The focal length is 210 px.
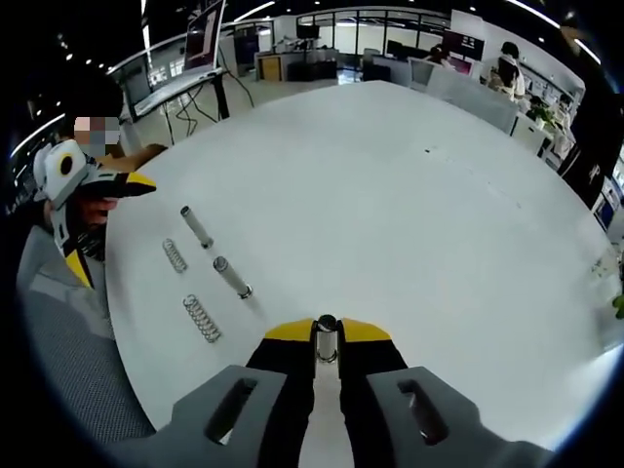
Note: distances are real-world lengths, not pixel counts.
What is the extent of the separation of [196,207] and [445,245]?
1.109ft

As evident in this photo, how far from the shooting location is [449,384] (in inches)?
4.65

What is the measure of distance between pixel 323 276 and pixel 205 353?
0.14 meters

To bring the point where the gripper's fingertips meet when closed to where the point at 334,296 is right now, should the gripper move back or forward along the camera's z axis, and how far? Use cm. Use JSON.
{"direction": "forward", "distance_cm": 5.7}

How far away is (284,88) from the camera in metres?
3.18

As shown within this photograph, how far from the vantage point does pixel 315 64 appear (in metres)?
3.35

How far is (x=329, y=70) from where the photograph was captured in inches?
138.77

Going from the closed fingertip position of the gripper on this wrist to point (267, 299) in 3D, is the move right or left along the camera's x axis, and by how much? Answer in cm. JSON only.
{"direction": "left", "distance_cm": 5.2}

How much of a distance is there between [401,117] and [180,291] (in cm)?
59.8

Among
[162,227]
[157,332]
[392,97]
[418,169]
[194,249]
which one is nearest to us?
[157,332]

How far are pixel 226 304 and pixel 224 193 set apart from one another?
0.17 meters

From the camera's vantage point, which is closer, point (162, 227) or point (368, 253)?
point (368, 253)

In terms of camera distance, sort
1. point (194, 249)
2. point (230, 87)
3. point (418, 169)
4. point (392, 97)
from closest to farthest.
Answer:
1. point (194, 249)
2. point (418, 169)
3. point (392, 97)
4. point (230, 87)

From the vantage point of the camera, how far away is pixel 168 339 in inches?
5.85

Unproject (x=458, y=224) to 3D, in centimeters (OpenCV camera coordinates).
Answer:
(18.6, -1.0, 23.2)

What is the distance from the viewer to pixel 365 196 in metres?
0.27

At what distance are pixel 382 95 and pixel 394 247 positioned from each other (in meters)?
0.67

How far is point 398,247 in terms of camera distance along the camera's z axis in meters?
0.21

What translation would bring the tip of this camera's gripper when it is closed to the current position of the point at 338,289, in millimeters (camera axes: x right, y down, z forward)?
(14, -8, 62)

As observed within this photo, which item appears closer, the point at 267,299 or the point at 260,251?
the point at 267,299

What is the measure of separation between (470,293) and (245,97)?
142.42 inches

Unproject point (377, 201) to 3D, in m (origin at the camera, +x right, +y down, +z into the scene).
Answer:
(0.076, -0.040, 0.259)

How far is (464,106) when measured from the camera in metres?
0.64

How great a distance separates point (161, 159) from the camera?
0.39 meters

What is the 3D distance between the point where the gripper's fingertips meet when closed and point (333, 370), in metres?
0.05

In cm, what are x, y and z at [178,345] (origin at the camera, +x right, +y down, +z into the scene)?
(-13.9, 11.3, 14.7)
